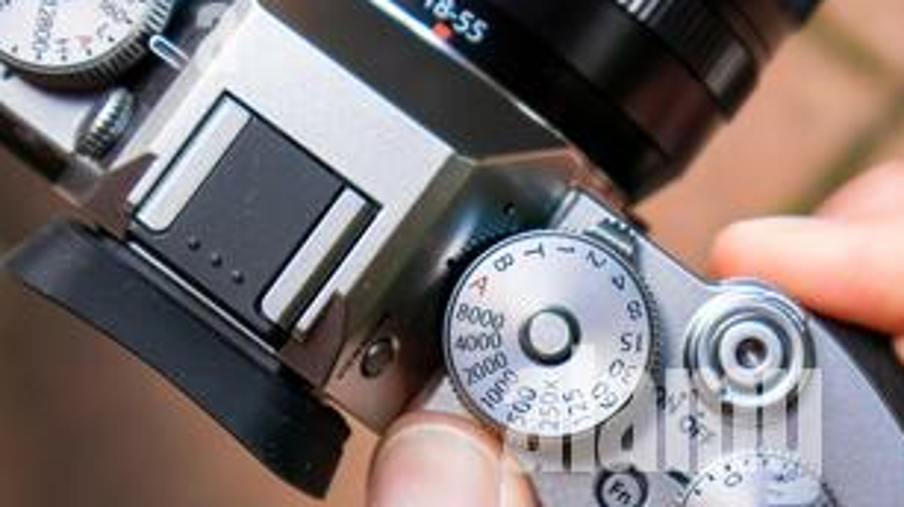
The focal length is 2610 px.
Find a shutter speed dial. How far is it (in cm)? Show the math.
Position in the image: (549, 334)
Edge pixels: (452, 378), (646, 293)
Span in pixels = √((646 − 452)² + (378 − 293)²) = 212 px
Physical span ≈ 2.0 cm
Depth = focal length × physical span / span in pixels = 2610 × 2.0 / 212 = 24.6 cm
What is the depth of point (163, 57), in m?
0.239
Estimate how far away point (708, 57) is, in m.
0.265
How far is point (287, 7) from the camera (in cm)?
23.4
